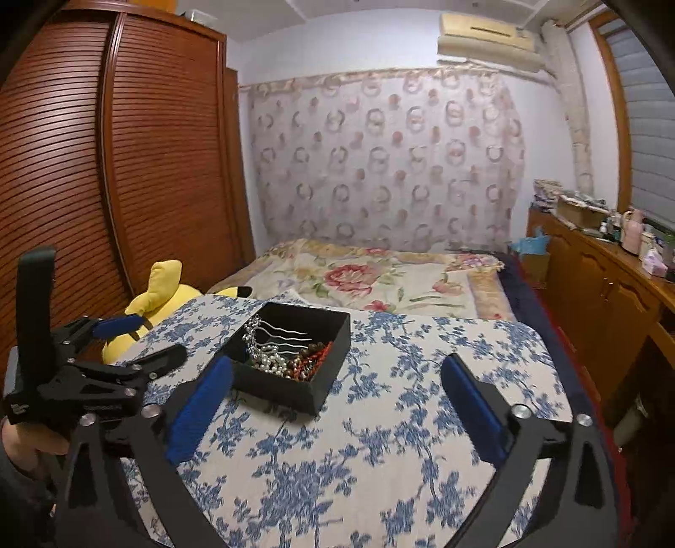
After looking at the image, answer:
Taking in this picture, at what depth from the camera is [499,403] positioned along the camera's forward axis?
6.8cm

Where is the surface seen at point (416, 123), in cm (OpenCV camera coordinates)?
(62.2, -124.2, 166.2)

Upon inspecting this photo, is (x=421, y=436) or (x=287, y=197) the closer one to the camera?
(x=421, y=436)

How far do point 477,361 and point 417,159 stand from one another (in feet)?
6.194

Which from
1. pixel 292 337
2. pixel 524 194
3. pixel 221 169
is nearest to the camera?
pixel 292 337

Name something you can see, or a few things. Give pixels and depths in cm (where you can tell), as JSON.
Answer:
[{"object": "box", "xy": [295, 390], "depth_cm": 24.3}, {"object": "wooden wardrobe", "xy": [106, 169]}]

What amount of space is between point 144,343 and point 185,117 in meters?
1.041

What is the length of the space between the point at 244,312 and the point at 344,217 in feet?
5.932

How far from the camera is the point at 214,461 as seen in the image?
19.8 cm

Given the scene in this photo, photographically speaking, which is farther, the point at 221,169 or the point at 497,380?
the point at 221,169

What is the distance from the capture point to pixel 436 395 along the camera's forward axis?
0.266 meters

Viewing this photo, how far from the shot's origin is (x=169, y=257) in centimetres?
92.8

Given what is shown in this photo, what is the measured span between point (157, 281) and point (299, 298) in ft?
1.784

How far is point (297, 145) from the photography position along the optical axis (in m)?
1.958

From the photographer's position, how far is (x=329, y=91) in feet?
5.555

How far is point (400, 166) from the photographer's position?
185.1cm

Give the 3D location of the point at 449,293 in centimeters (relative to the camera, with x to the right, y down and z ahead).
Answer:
(47.4, 3.8, 101.5)

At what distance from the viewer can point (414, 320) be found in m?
0.403
